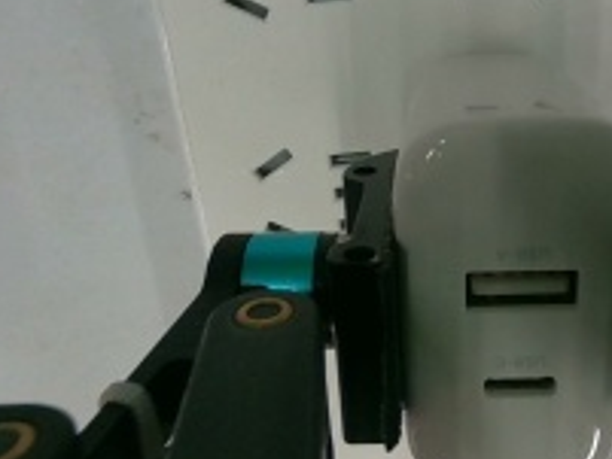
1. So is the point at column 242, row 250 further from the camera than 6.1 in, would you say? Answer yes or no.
No.
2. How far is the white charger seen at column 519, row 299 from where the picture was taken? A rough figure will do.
Looks like 3 in.
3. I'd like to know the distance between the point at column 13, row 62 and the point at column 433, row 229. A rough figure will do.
Somewhere around 4 in.
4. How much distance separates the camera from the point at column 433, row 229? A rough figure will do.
3 in or so.
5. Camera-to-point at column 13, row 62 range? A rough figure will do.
Depth: 6 in.
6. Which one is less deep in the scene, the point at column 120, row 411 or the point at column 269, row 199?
Should be the point at column 120, row 411.
